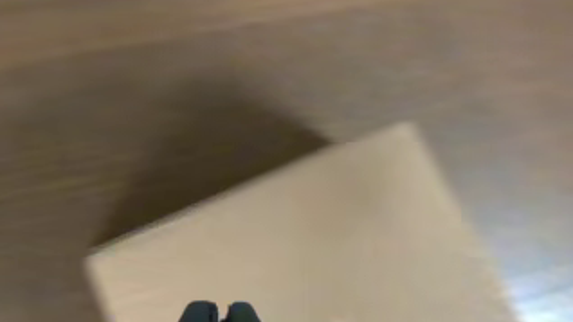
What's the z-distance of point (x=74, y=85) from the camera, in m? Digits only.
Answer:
0.387
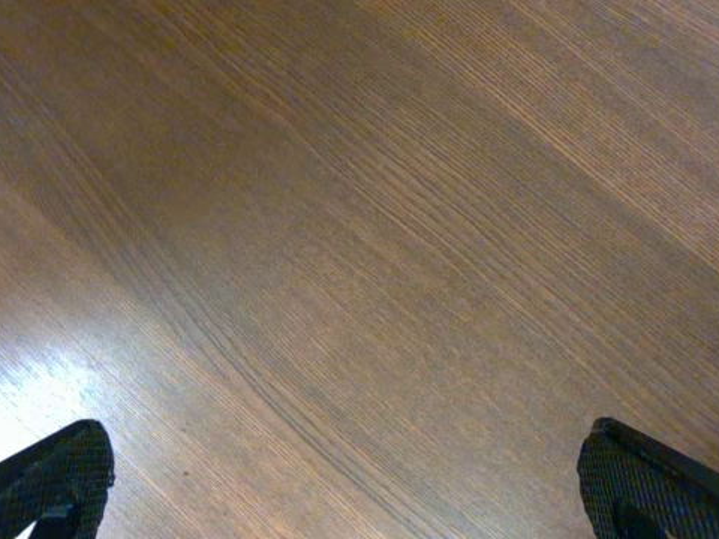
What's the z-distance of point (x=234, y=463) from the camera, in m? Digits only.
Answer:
0.355
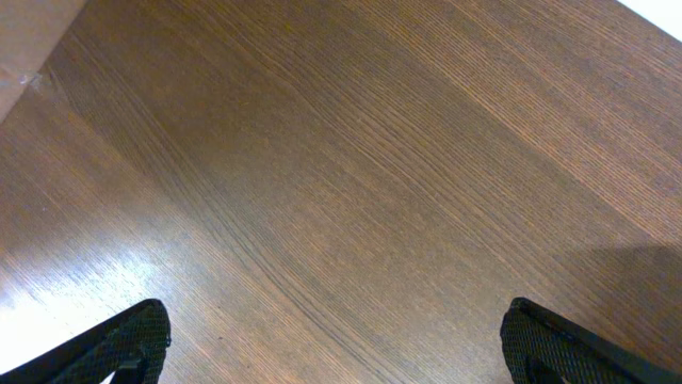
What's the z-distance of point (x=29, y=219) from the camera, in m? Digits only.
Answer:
0.399
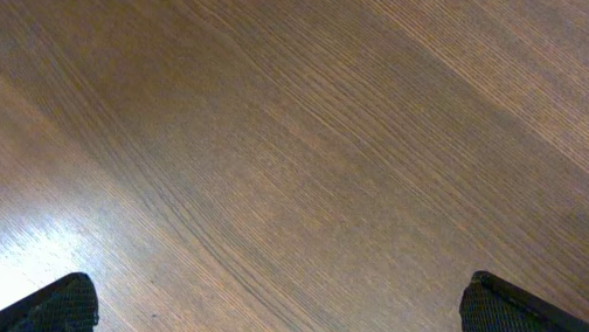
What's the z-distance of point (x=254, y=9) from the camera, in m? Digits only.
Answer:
0.353
